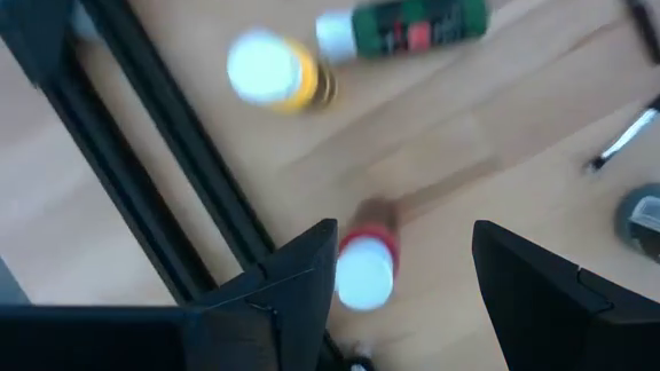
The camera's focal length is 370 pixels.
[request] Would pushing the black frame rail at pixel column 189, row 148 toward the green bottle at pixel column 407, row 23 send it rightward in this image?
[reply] yes
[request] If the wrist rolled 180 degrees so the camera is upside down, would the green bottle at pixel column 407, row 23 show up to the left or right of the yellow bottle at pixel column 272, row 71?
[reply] left
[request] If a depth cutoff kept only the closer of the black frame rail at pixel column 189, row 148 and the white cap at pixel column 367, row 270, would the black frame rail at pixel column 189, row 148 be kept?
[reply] no
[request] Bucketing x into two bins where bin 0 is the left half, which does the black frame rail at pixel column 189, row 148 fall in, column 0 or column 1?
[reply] column 0
